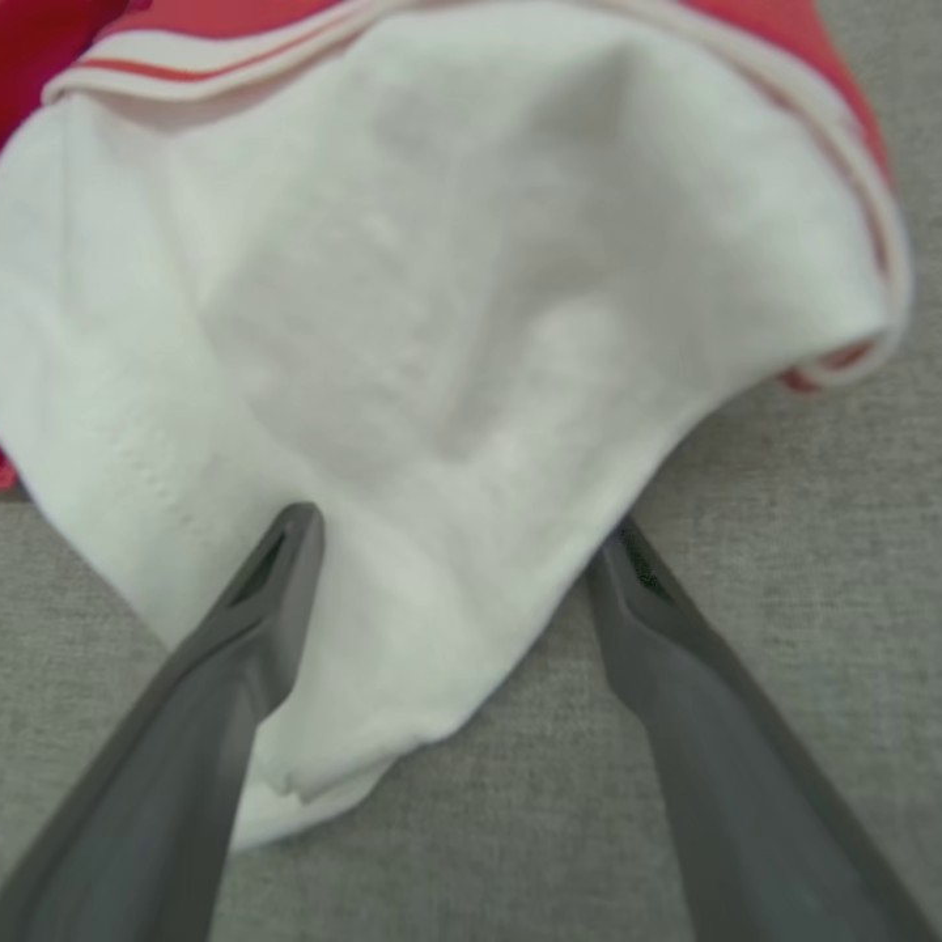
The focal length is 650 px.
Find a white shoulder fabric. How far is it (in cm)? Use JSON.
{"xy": [389, 285], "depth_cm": 8.9}
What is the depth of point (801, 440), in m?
0.100
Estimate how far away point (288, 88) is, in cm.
9.5
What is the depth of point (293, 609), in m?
0.090
